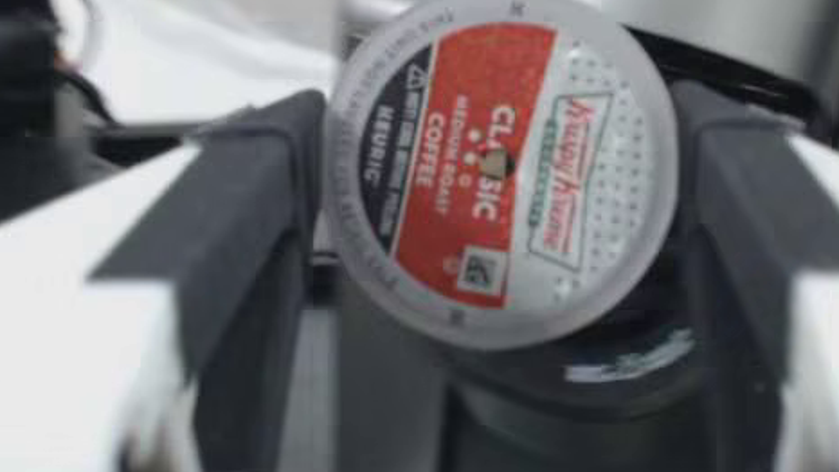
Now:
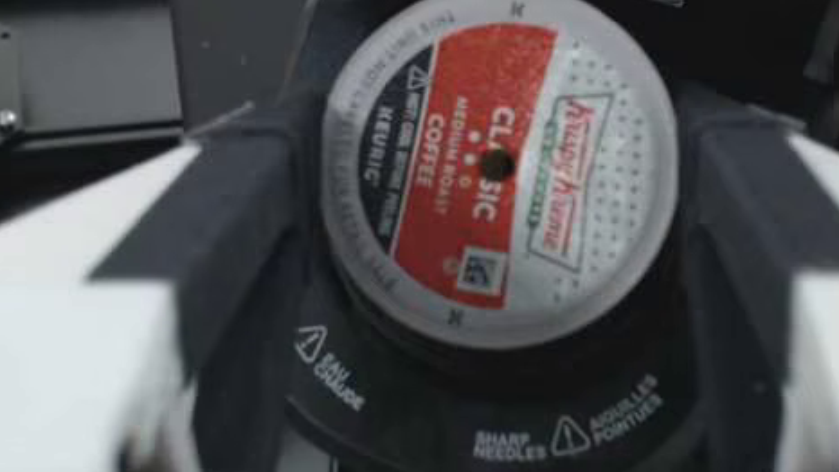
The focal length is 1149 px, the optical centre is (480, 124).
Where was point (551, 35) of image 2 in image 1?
moved
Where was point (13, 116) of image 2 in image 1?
hidden
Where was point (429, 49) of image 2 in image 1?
moved
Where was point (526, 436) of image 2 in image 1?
[604, 368]
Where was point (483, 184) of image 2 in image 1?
moved
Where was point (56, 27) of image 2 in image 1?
hidden
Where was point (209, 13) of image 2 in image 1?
hidden
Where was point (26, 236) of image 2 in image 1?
on the gripper
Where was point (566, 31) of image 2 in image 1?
moved
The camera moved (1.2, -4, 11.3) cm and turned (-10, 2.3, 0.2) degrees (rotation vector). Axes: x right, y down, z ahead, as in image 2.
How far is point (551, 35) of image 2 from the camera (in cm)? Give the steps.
Match in image 1: it moved, so can't triangulate
Estimated depth ≈ 12.3 cm
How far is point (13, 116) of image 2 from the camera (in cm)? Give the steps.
Match in image 1: hidden, so can't triangulate
Estimated depth ≈ 56.5 cm
